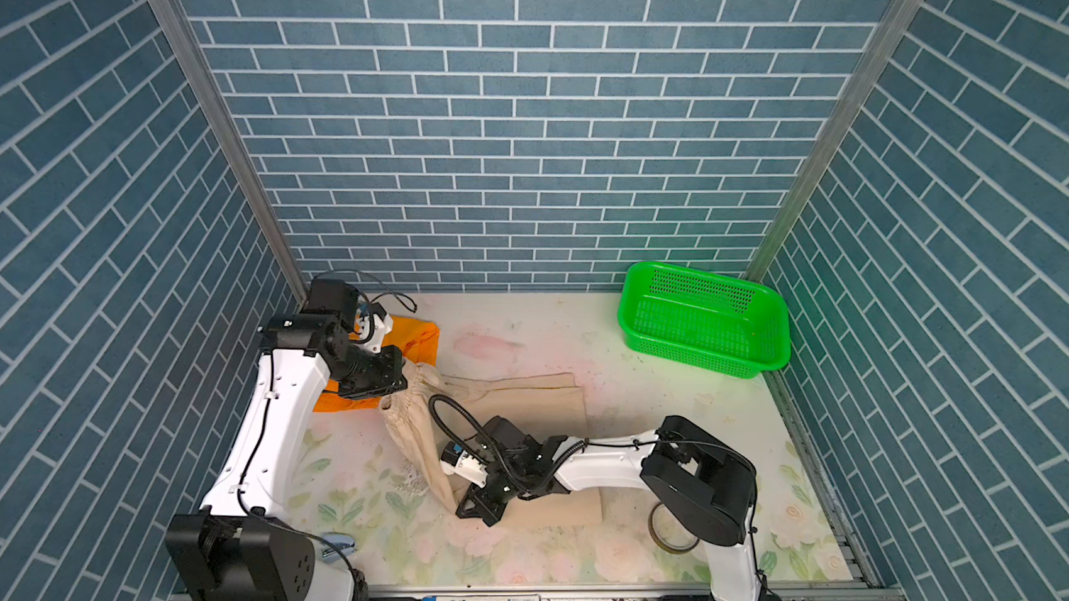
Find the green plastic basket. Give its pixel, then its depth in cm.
(718, 324), 118.0 cm
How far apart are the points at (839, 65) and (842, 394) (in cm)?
61.7
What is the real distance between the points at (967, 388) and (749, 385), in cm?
42.1
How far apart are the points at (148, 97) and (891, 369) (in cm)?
132.5
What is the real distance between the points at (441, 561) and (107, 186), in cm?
77.7
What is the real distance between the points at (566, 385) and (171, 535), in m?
0.779
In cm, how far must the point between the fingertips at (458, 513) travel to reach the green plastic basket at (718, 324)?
79.2
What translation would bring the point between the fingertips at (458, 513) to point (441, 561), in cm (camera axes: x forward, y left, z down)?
-3.8, 2.7, 6.9
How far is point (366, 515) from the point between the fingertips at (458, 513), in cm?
17.6
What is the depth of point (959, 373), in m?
0.680
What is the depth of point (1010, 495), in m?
0.608
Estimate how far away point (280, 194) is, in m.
1.061
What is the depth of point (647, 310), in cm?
121.3
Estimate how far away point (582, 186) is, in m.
1.038
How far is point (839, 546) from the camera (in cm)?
83.7
